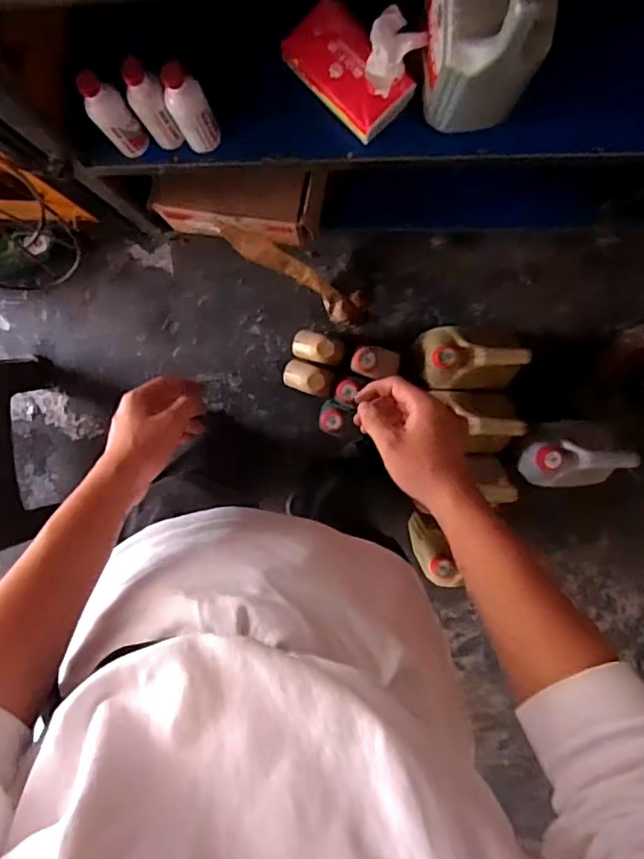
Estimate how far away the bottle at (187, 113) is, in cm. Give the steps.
Edges: (167, 62), (211, 152)
Actual span ≈ 13.8 cm
Span in the image = √((211 - 167)² + (152 - 62)²) = 100 px
Focal length ≈ 580 px
Distance = focal length × actual span / span in the image = 580 × 13.8 / 100 = 80.0 cm
